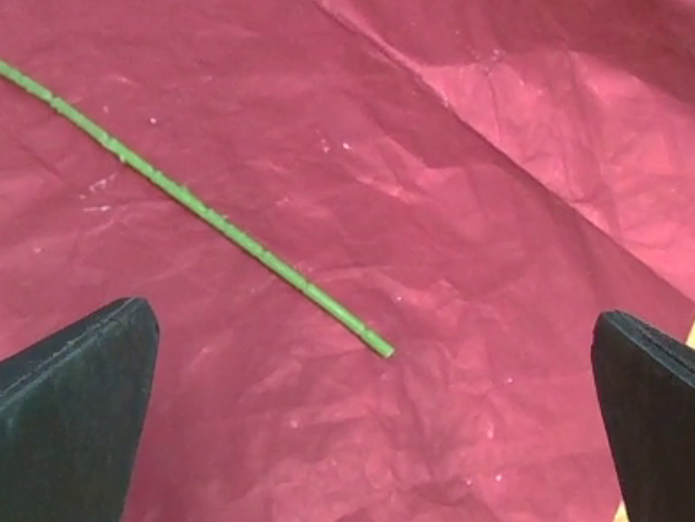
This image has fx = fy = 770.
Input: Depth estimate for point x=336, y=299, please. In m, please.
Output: 0.314
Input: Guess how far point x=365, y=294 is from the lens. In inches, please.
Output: 12.5
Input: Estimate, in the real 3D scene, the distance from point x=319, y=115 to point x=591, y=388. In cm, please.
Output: 17.0
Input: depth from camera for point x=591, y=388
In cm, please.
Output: 33.6
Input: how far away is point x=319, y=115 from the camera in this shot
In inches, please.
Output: 13.3
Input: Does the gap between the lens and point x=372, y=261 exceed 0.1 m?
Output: yes
